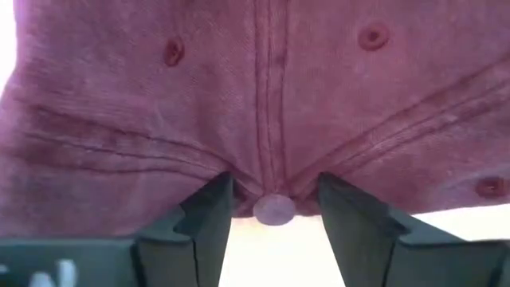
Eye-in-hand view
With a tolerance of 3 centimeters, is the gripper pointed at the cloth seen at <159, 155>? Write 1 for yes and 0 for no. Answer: 0
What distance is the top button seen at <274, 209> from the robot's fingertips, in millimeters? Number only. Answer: 10
